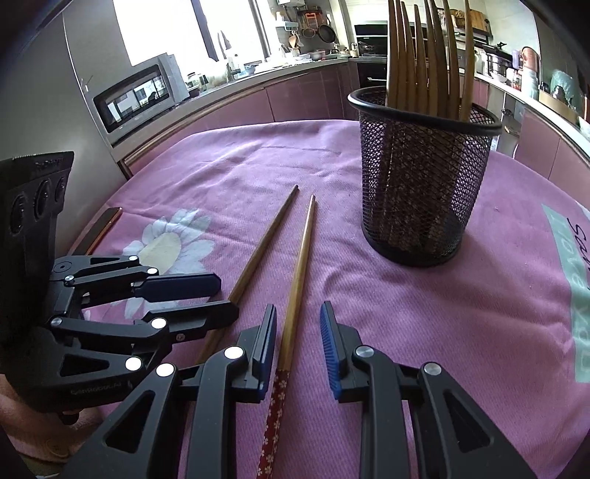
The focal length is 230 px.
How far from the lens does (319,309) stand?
0.421 feet

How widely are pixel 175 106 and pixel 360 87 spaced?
5.841 feet

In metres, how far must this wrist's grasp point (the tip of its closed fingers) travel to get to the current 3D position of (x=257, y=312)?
0.026

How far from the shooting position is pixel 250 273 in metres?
0.155

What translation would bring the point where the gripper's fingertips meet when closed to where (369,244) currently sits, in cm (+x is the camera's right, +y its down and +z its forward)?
(5.0, -4.4, 2.2)

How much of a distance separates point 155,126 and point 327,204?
619 mm

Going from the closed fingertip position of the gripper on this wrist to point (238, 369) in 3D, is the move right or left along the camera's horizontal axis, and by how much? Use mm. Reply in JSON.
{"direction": "left", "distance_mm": 22}

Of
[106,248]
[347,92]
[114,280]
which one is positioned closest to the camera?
[114,280]

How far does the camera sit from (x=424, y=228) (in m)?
0.112

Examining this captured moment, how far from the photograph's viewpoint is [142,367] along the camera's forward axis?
6.4cm

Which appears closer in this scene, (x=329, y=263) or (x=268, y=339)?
(x=268, y=339)

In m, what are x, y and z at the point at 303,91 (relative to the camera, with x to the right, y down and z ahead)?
(0.040, -0.969, 1.090)

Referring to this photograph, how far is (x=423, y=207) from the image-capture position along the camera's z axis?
102 mm

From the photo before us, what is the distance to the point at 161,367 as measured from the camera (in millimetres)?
64

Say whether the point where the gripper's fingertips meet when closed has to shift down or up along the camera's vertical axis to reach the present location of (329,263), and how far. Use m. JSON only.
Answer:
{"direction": "up", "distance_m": 0.031}

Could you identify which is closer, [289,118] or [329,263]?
[329,263]

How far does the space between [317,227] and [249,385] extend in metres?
0.128

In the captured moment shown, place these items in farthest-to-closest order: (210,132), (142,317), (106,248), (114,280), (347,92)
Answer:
(347,92)
(210,132)
(106,248)
(142,317)
(114,280)

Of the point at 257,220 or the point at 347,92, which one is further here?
the point at 347,92

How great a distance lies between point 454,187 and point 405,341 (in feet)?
0.272

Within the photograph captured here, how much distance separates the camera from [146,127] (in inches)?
18.08

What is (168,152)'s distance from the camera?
0.393m

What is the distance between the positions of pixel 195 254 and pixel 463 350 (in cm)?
20.6

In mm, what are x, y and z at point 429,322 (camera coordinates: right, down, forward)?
(74, 38, 106)

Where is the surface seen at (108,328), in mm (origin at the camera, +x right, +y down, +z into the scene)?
(-86, 34, 73)

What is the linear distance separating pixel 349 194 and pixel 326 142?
11.7cm

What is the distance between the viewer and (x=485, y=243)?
128mm
